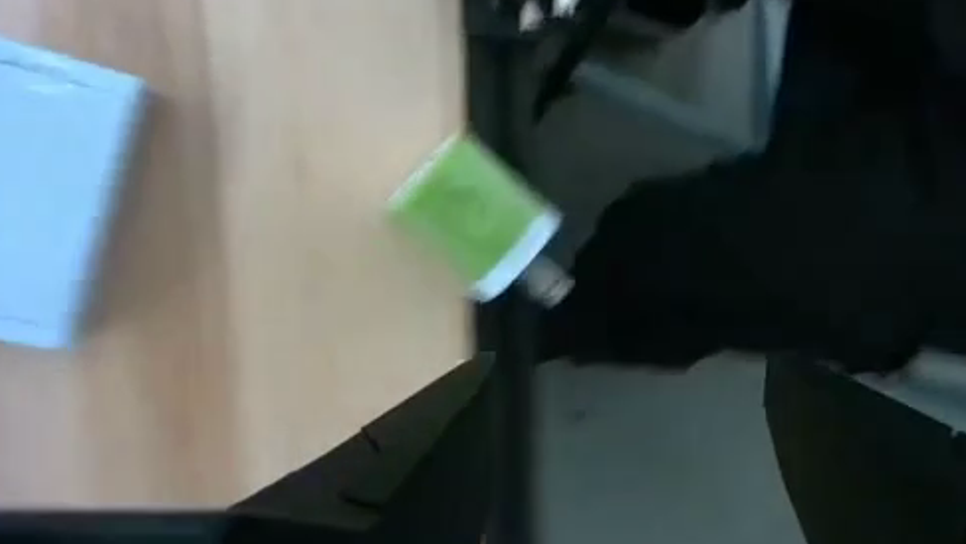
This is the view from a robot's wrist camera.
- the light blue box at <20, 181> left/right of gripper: left
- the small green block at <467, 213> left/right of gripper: left
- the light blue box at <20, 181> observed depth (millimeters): 129
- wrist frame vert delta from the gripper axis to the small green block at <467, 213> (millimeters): 13 up
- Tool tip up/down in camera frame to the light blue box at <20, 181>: up
